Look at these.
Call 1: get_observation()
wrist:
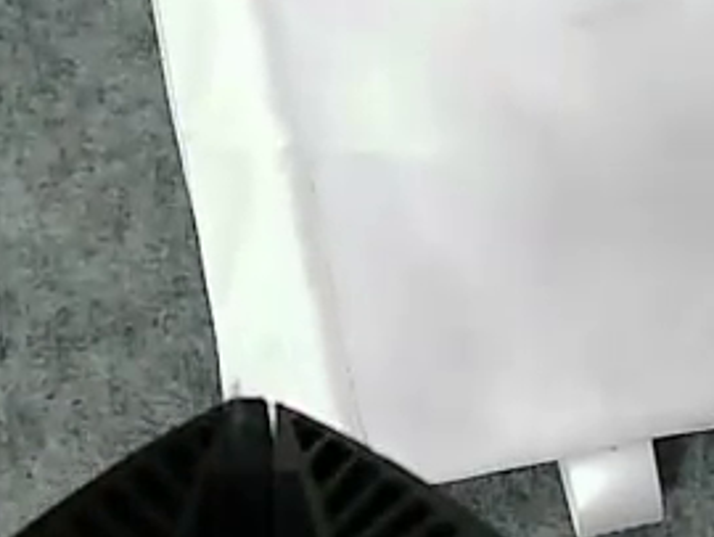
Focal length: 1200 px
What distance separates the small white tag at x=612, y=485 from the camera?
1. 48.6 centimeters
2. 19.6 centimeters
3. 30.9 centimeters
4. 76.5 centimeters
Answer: 2
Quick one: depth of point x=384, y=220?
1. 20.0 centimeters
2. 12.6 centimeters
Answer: 1
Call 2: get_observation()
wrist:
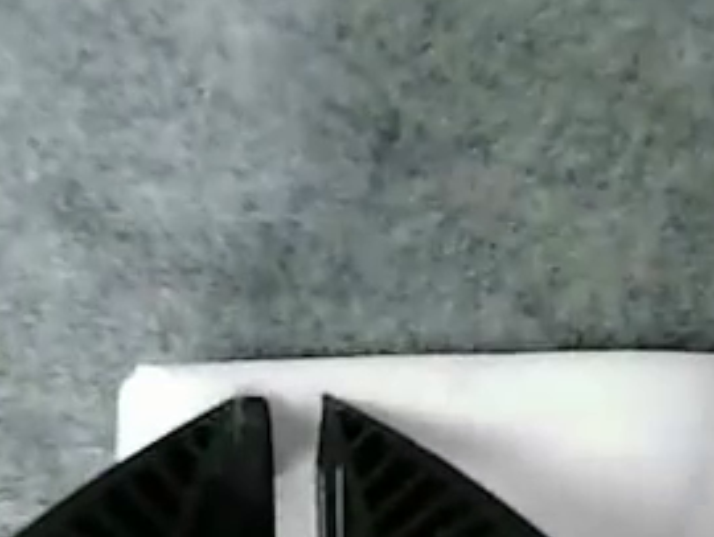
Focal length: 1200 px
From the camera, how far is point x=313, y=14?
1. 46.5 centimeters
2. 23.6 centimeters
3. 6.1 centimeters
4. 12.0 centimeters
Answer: 4
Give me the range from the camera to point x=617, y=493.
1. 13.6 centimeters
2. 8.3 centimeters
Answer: 1
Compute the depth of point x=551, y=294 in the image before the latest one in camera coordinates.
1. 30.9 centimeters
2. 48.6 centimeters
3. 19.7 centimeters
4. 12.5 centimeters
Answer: 3
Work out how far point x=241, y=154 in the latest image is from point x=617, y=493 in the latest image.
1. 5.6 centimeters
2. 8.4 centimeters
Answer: 1
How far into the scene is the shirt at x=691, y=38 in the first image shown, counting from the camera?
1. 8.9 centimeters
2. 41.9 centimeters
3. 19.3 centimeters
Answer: 3
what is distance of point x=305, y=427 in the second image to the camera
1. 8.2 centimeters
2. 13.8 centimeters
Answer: 2
